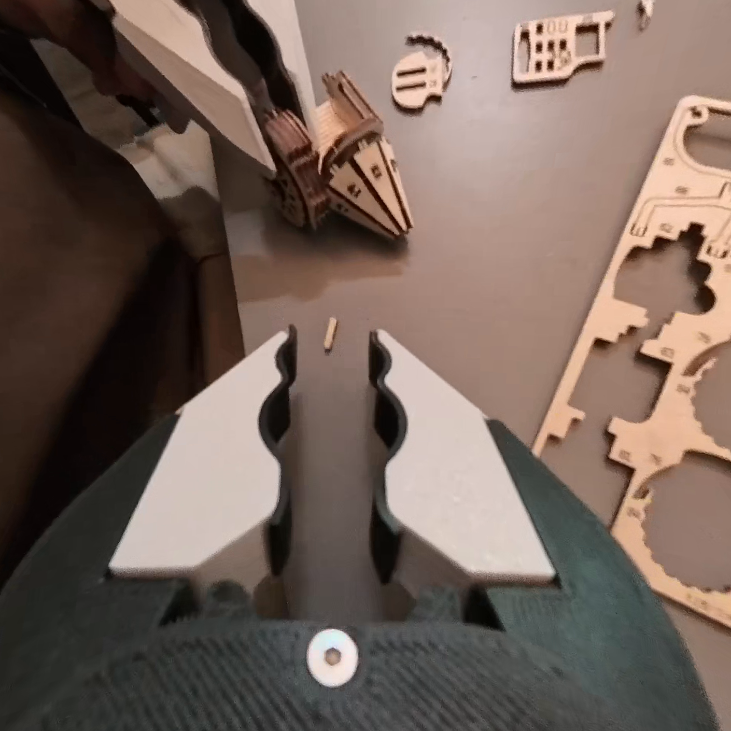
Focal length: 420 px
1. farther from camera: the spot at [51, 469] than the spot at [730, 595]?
yes
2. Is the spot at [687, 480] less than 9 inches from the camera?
yes
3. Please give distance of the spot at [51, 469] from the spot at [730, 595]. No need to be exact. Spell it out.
ten inches
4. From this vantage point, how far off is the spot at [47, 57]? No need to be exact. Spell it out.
forty-three inches
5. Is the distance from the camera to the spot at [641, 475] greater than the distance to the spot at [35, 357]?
no
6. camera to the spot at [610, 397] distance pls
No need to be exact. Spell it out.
six inches
